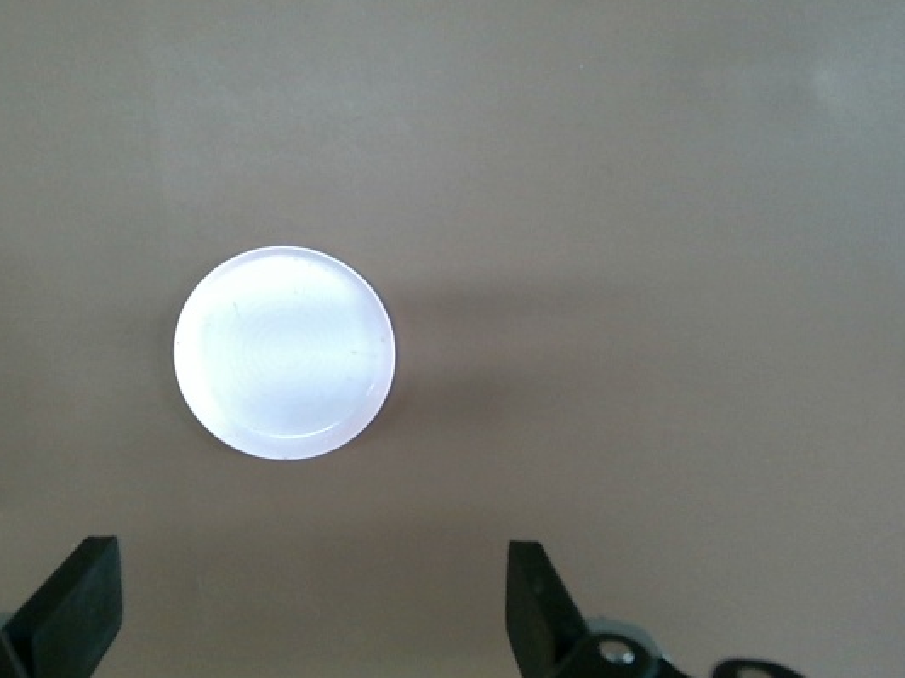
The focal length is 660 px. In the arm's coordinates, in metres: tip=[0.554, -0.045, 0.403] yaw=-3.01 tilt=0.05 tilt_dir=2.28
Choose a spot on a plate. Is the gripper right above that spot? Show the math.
Plate: pixel (283, 332)
Where the gripper would land: (334, 312)
Error right in the picture: about -0.043 m
Error up in the picture: about -0.015 m
Picture right, in the arm's axes = (cos(yaw), sin(yaw)) = (cos(-3.01), sin(-3.01)) = (-0.991, -0.131)
Picture up, in the arm's axes = (-sin(yaw), cos(yaw)) = (0.131, -0.991)
Move = error right * picture right + error up * picture up = -0.043 * (-0.991, -0.131) + (-0.015) * (0.131, -0.991) = (0.041, 0.020) m
New position = tip + move = (0.554, -0.045) + (0.041, 0.020) = (0.595, -0.025) m
Distance to move = sqrt(0.041^2 + 0.020^2) = 0.046 m
Lined up (within 0.02 m)? 0.046 >= 0.02, so no
